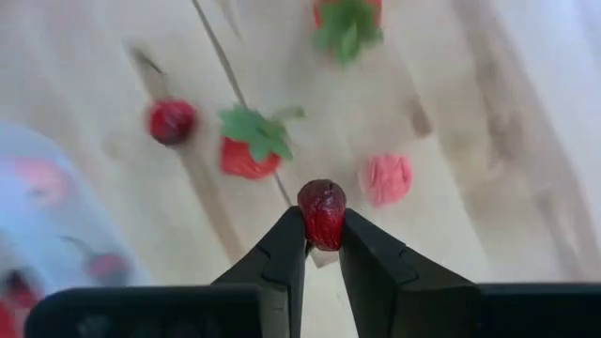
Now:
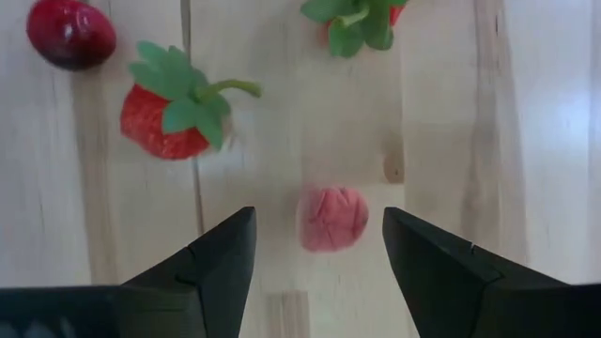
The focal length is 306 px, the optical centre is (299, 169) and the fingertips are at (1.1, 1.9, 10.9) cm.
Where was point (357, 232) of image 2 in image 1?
[407, 181]
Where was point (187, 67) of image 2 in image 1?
[248, 113]
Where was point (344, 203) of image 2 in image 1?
[390, 164]
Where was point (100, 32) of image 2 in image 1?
[187, 113]
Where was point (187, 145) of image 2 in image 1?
[270, 164]
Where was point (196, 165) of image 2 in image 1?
[277, 175]
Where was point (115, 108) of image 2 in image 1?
[210, 157]
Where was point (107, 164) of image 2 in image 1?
[220, 196]
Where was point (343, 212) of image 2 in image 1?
[392, 171]
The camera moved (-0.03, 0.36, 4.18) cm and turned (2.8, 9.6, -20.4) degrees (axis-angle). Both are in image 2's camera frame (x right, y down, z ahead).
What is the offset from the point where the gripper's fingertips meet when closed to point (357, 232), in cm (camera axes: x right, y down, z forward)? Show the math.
In image 1: (407, 181)
Lens distortion: small
Corrected for the turn = (407, 181) rotated by (-2.8, -9.6, 20.4) degrees = (341, 222)
Parallax in x = 341 − 357 = -16 px
Pixels from centre = 341 − 299 = 42 px
Depth = (focal length × move right − pixels from centre × move ahead) ÷ parallax = (306 × (-0.03) − 42 × 4.18) ÷ (-16) = (-9.18 − 175.56) ÷ (-16) = -184.74 ÷ (-16) = 11.5 cm
Right of the camera = (x − centre x) × depth ÷ focal length = (357 − 299) × 11.5 ÷ 306 = 2.2 cm
Down from the camera = (y − centre y) × depth ÷ focal length = (232 − 169) × 11.5 ÷ 306 = 2.4 cm
Offset = (right, down, depth) − fingertips = (2.2, 2.4, 11.5) − (1.1, 1.9, 10.9) = (1.1, 0.5, 0.6) cm
Between the fingers? yes
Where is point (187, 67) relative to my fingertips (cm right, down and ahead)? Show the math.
In image 1: (248, 113)
Lens distortion: small
Corrected for the turn = (248, 113) rotated by (-2.8, -9.6, 20.4) degrees = (216, 102)
Parallax in y = 102 − 67 = 35 px
Pixels from centre = 102 − 169 = -67 px
Depth = (focal length × move down − pixels from centre × move ahead) ÷ parallax = (306 × 0.36 − (-67) × 4.18) ÷ 35 = (110.16 − (-280.06)) ÷ 35 = 390.22 ÷ 35 = 11.1 cm
Right of the camera = (x − centre x) × depth ÷ focal length = (187 − 299) × 11.1 ÷ 306 = -4.1 cm
Down from the camera = (y − centre y) × depth ÷ focal length = (67 − 169) × 11.1 ÷ 306 = -3.7 cm
Offset = (right, down, depth) − fingertips = (-4.1, -3.7, 11.1) − (1.1, 1.9, 10.9) = (-5.2, -5.6, 0.2) cm
Between the fingers? no
